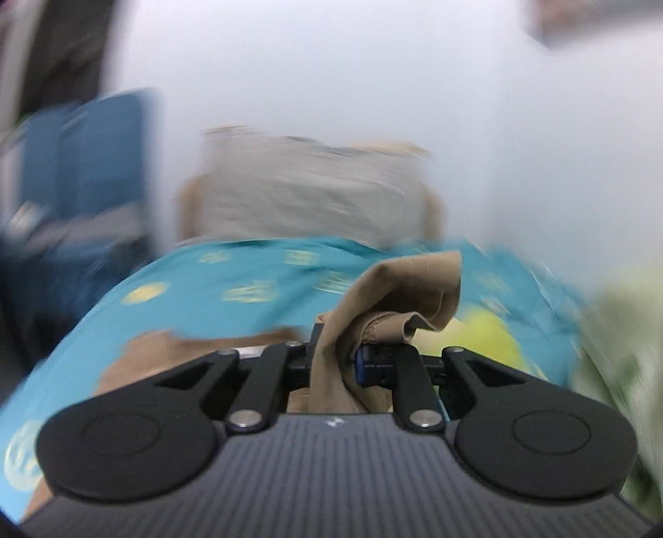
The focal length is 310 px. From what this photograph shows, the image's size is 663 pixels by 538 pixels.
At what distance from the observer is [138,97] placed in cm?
89.6

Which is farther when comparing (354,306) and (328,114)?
(328,114)

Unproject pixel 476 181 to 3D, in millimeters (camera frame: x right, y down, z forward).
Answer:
(565, -303, 1140)

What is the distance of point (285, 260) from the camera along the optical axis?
0.66 m

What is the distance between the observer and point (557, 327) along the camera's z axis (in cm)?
43.4

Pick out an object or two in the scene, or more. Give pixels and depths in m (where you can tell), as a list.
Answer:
- pale green blanket (622, 331)
- green plush toy (489, 335): 0.309 m

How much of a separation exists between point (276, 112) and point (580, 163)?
1.01 meters

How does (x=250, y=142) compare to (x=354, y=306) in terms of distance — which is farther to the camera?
(x=250, y=142)

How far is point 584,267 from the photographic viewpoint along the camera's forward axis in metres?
0.66

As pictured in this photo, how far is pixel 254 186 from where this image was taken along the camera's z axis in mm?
837

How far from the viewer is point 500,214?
1.07m

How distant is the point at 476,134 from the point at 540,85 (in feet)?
1.23

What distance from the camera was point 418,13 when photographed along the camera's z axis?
0.92 meters

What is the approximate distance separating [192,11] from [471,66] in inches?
45.74

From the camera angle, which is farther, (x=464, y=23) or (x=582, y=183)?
(x=464, y=23)

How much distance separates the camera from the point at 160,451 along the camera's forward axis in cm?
4.0

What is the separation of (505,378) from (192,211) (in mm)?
1003

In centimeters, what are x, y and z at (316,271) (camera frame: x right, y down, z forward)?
(-4.2, 3.2, 60.4)
